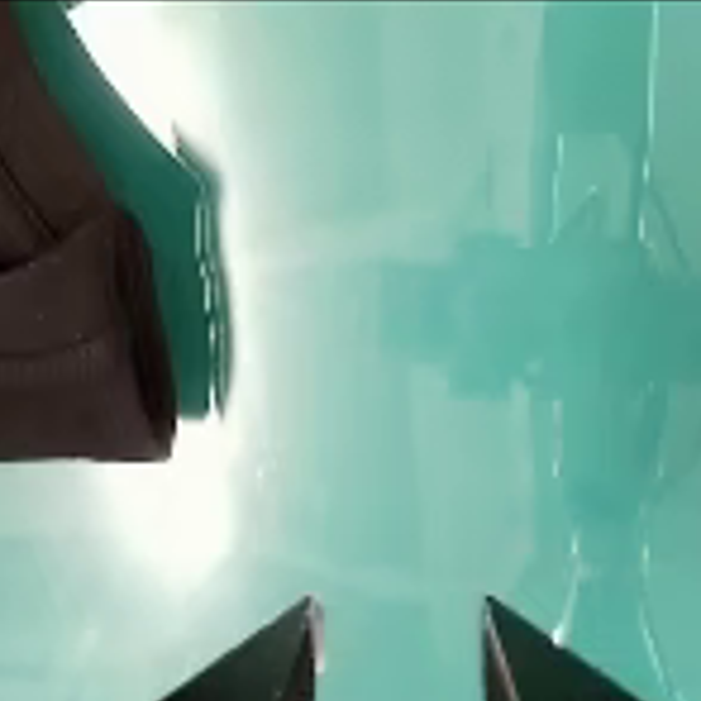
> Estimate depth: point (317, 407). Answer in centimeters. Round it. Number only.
26
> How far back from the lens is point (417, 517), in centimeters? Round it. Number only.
26
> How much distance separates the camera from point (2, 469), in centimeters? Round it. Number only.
27
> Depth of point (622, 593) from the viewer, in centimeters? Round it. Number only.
26
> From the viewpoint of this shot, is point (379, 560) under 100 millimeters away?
No.
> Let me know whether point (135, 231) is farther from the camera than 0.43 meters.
No.
